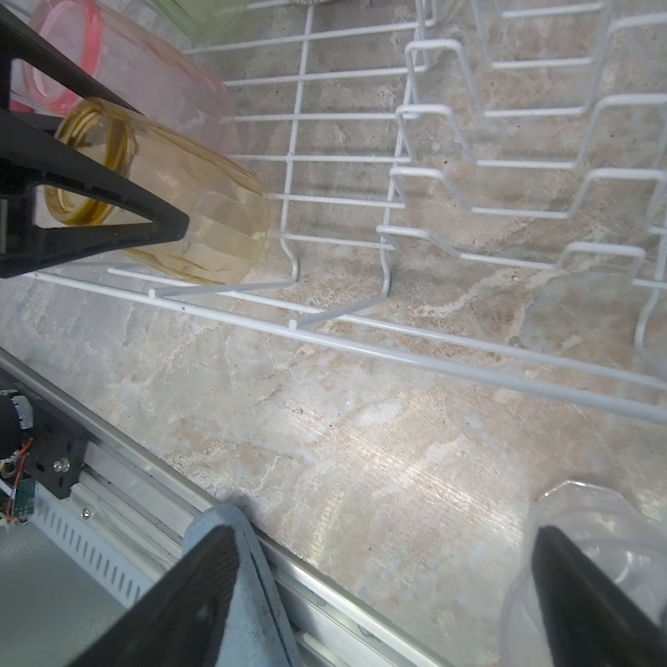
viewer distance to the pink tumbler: 8 inches
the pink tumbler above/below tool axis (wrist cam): up: 5 inches
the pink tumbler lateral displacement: left: 6 inches
